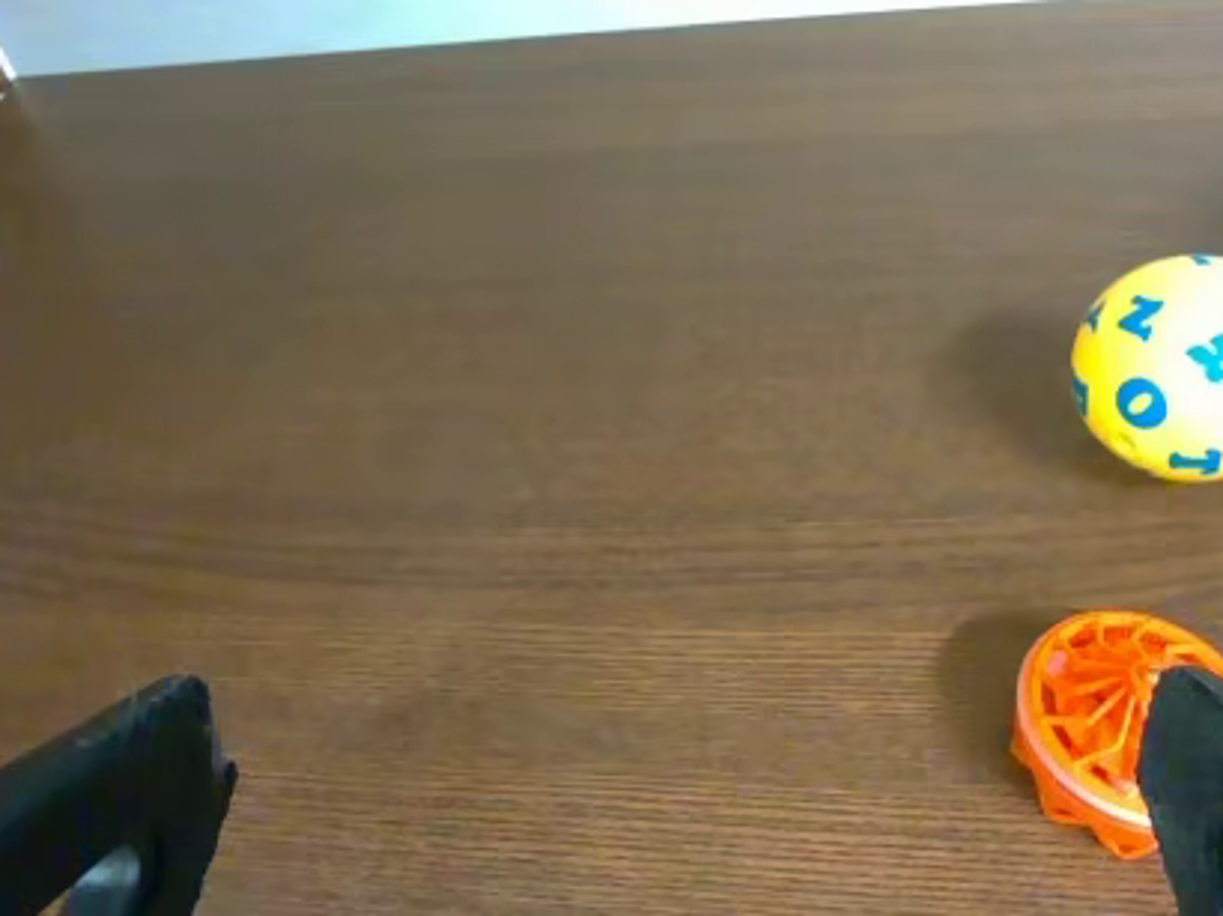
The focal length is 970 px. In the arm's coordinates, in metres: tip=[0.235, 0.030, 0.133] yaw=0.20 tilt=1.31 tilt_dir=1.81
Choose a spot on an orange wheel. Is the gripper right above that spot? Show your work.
Orange wheel: at (1105, 717)
Where the gripper would land: below the image
Gap right in the image: about 0.080 m
Gap up in the image: about 0.063 m
Image right, in the arm's axes = (cos(yaw), sin(yaw)) = (cos(0.20), sin(0.20)) = (0.980, 0.199)
Image up, in the arm's axes = (-sin(yaw), cos(yaw)) = (-0.199, 0.980)
Move = gap right * image right + gap up * image up = 0.080 * (0.980, 0.199) + 0.063 * (-0.199, 0.980) = (0.066, 0.078) m
New position = tip + move = (0.235, 0.030) + (0.066, 0.078) = (0.301, 0.108) m
Distance to move = sqrt(0.066^2 + 0.078^2) = 0.102 m
Lined up (within 0.02 m)? 0.102 >= 0.02, so no
